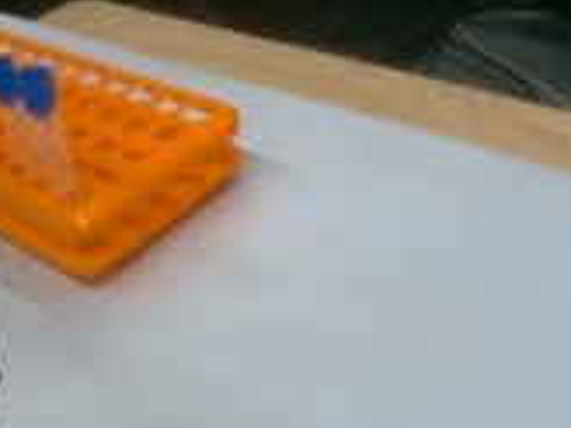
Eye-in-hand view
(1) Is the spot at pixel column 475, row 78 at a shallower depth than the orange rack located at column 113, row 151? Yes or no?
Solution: No.
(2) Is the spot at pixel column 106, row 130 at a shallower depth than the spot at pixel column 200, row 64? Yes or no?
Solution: Yes.
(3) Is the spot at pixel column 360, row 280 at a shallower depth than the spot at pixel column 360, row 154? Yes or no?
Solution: Yes.
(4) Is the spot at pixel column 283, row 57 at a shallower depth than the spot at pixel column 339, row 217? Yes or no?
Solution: No.
